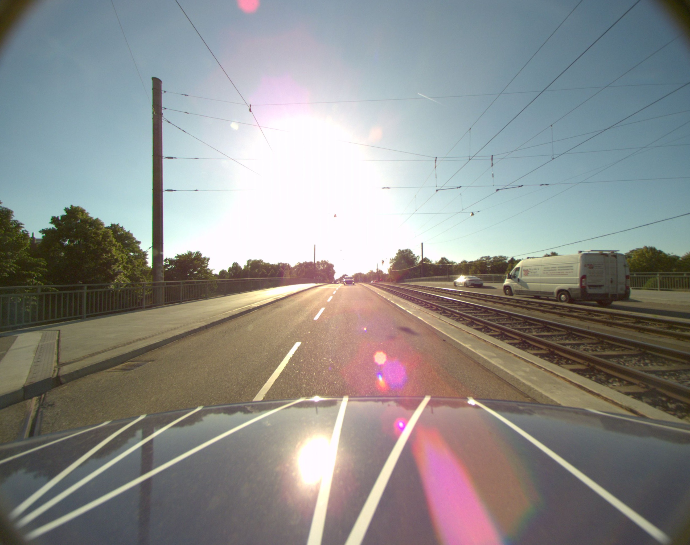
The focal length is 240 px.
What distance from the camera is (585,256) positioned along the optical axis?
10700 millimetres

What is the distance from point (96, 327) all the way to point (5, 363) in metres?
3.43

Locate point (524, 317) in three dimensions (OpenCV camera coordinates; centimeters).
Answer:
(569, 134, 772)

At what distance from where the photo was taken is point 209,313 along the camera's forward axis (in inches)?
405

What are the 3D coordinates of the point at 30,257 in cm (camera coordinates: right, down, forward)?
(-3518, -195, 2701)

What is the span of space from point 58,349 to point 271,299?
421 inches

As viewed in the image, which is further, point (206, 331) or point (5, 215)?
point (5, 215)

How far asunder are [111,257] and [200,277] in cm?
1629

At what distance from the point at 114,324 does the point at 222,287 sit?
9.59 meters

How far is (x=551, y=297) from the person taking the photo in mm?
12339

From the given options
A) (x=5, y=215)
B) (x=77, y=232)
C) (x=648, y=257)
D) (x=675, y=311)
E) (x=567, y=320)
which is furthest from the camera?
(x=77, y=232)

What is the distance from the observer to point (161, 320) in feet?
28.5

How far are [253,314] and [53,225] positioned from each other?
3724 cm

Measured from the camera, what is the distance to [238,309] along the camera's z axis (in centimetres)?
1154

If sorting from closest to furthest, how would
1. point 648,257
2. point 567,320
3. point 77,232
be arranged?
point 567,320 < point 648,257 < point 77,232

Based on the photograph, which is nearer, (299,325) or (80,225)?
(299,325)

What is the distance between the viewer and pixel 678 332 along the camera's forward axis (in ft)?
19.4

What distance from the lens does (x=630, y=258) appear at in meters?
9.60

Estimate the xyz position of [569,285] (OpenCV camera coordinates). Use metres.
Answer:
(10.46, 0.51, 11.37)

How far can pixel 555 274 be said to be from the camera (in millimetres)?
12109

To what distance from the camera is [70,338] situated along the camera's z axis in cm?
630

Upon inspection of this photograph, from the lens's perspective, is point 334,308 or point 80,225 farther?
point 80,225

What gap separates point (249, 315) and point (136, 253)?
183 feet
